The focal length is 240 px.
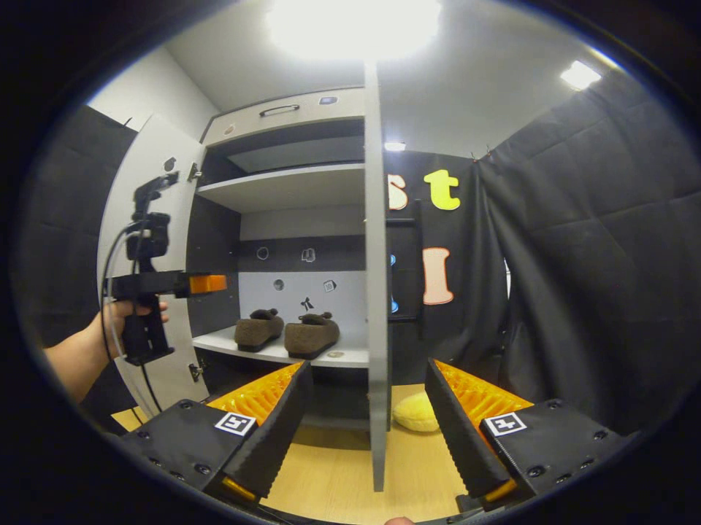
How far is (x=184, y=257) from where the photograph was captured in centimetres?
49.4

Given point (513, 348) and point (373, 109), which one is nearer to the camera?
point (373, 109)

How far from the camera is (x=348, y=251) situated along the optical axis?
716 mm

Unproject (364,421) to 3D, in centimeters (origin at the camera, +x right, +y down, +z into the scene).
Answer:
(2.2, 40.0, 40.3)

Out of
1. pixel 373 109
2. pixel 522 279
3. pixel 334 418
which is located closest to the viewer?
pixel 373 109

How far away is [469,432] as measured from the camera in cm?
5.8

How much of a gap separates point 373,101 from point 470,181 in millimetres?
1197

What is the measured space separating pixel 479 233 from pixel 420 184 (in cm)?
44.4

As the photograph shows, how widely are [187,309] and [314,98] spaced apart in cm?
71.2

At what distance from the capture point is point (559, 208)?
571 millimetres

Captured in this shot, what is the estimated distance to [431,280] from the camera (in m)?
1.100

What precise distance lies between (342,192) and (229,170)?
0.385 metres

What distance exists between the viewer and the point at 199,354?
19.54 inches

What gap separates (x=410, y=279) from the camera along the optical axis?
1092 mm

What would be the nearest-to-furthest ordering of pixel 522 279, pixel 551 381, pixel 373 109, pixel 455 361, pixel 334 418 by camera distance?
pixel 373 109 < pixel 334 418 < pixel 551 381 < pixel 522 279 < pixel 455 361

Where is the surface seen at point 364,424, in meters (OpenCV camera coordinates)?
(0.020, 0.400, 0.394)

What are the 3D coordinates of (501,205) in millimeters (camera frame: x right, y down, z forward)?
(744, -329, 959)

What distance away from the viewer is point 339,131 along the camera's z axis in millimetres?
515

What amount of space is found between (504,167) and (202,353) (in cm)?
147.0

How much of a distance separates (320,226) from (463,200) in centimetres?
85.3

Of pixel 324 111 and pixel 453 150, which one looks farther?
pixel 453 150

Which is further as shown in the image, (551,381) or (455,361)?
(455,361)

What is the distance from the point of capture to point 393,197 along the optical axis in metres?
1.186
